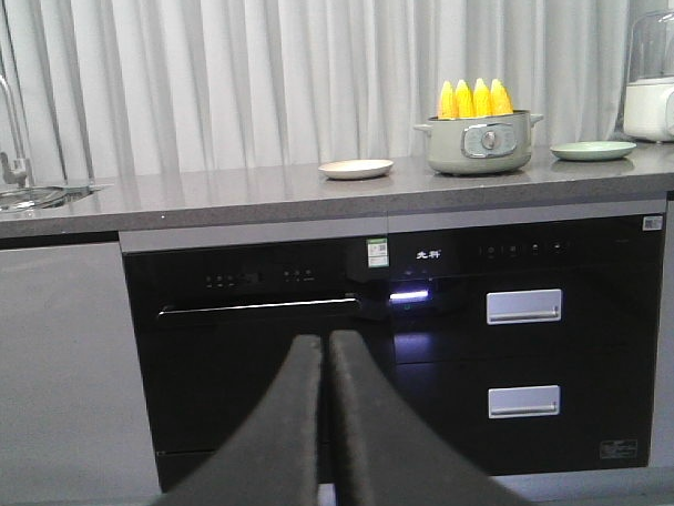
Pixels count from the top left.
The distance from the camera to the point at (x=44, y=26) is 5.4 ft.
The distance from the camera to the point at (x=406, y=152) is 5.8 ft.
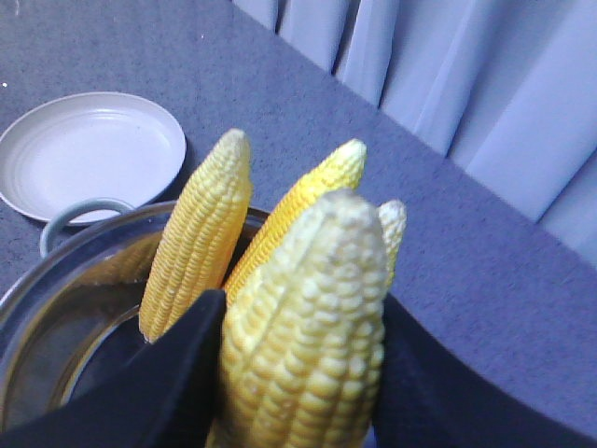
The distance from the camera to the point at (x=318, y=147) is 1.9 ft.
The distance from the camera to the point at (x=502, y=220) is 1.8 ft.
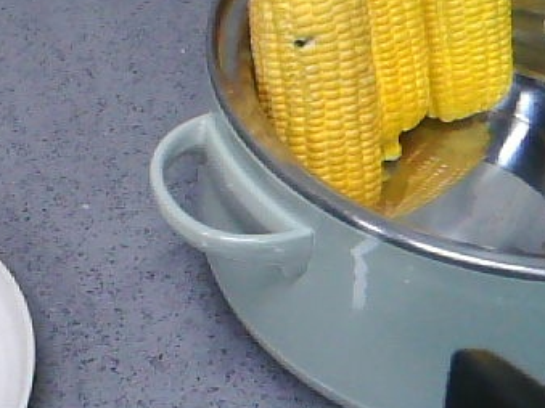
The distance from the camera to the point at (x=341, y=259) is 0.9 ft.
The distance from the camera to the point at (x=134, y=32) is 1.8 ft.
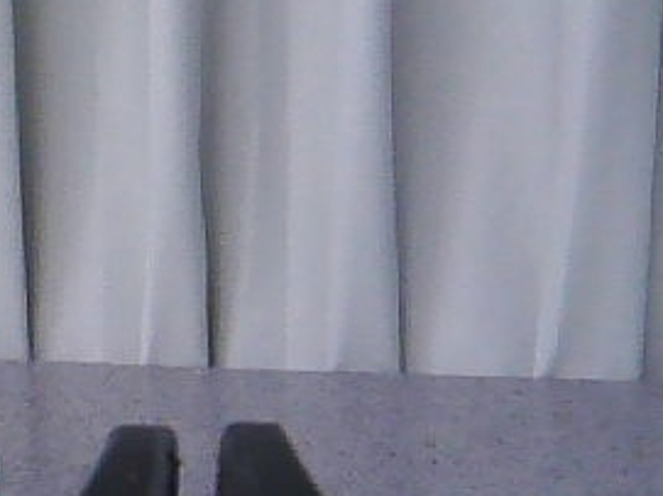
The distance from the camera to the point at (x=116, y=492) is 0.3 ft.
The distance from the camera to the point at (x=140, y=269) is 2.6 ft.
